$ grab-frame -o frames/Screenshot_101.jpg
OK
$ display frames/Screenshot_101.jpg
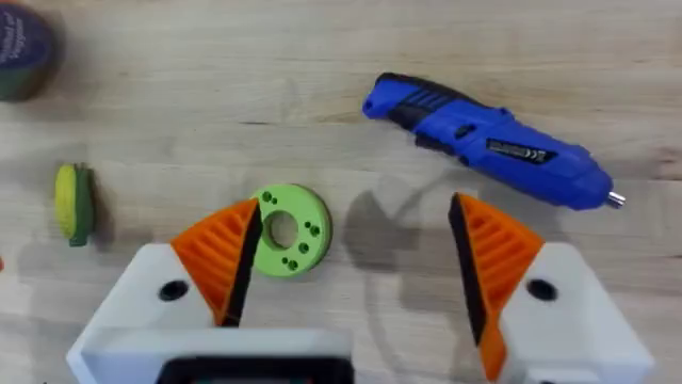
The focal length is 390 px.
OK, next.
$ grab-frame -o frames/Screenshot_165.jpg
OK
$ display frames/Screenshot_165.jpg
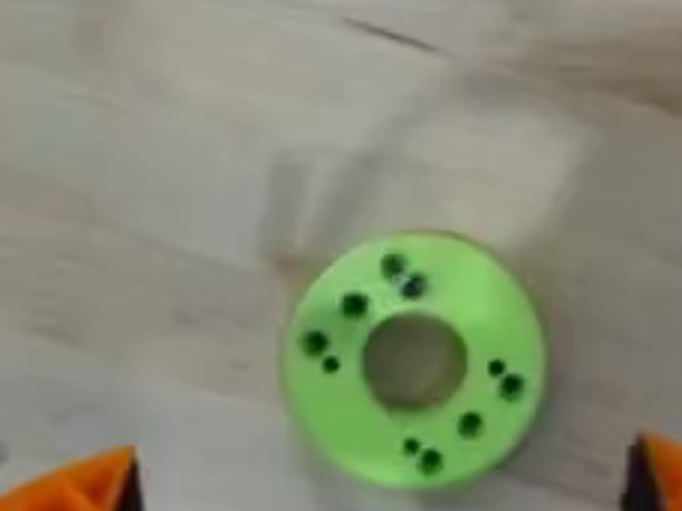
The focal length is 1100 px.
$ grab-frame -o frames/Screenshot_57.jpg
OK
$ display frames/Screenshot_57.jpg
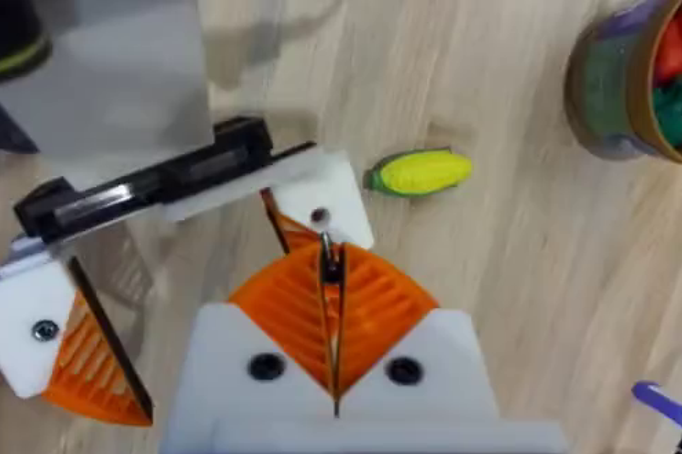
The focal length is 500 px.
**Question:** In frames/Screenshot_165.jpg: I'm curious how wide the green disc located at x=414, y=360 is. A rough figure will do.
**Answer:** 4 in

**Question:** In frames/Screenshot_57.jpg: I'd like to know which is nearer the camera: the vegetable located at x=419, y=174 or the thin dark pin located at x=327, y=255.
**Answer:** The thin dark pin

